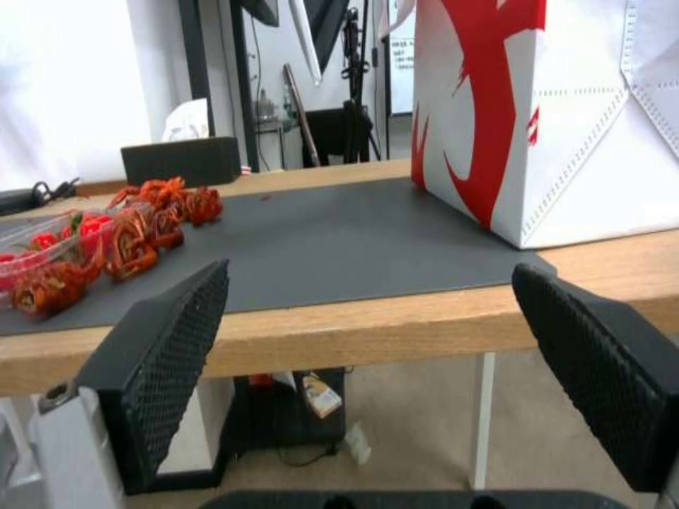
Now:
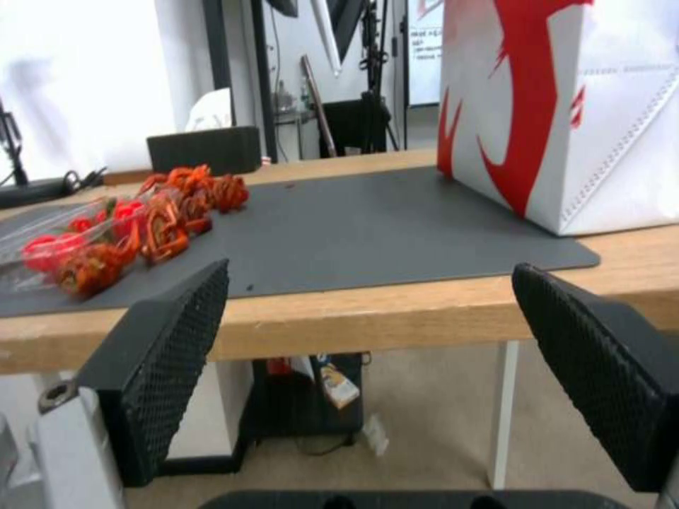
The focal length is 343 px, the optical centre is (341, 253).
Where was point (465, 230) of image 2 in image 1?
[431, 243]
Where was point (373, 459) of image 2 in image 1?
[356, 468]
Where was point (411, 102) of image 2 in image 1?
[393, 110]
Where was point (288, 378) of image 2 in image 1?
[270, 389]
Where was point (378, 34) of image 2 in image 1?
[359, 44]
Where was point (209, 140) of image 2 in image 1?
[185, 151]
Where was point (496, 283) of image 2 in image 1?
[457, 297]
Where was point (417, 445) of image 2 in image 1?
[399, 453]
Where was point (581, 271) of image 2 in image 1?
hidden
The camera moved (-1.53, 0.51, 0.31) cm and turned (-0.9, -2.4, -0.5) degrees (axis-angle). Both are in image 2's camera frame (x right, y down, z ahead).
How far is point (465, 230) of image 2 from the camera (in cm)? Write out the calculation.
Match in image 1: (431, 243)
Lens distortion: small
With the camera's turn undone = (431, 243) rotated by (0.9, 2.4, 0.5) degrees = (447, 238)
Shift in x = 447 - 465 = -18 px
Pixels from centre = 447 - 341 = 106 px
Depth = (focal length × move right - pixels from centre × move ahead) / shift = (343 × (-1.53) - 106 × 0.31) / (-18) = (-524.79 - 32.86) / (-18) = -557.65 / (-18) = 31.0 cm
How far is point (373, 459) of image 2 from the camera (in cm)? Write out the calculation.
Match in image 1: (356, 468)
Lens distortion: small, but non-square pixels can throw off triangulation
Depth ≈ 111.8 cm
